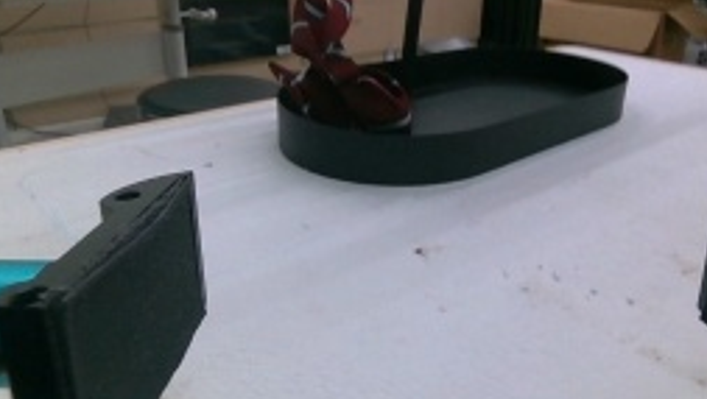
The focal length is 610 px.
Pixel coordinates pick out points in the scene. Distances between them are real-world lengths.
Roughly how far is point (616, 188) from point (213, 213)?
0.222 m

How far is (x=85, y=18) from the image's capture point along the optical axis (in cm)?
241.2

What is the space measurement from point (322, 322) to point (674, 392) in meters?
0.121

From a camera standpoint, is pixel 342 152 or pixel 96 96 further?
pixel 96 96

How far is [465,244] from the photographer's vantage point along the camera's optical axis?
0.280 m

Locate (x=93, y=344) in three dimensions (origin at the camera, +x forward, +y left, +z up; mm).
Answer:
(68, 28, -16)

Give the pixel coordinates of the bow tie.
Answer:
[339, 51]

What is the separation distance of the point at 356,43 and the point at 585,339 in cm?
323.8

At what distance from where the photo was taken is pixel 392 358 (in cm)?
20.8

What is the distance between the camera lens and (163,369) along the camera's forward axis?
0.281 feet

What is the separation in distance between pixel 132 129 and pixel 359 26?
3010mm

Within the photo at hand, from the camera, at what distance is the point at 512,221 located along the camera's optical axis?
0.299 meters

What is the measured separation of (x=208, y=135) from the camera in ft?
1.370

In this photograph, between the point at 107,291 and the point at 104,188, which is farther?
the point at 104,188

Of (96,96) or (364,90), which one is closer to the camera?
(364,90)

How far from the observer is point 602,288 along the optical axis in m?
0.244

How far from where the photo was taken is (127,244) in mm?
77

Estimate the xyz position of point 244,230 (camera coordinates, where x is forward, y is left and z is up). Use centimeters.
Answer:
(29.3, 5.1, -1.4)
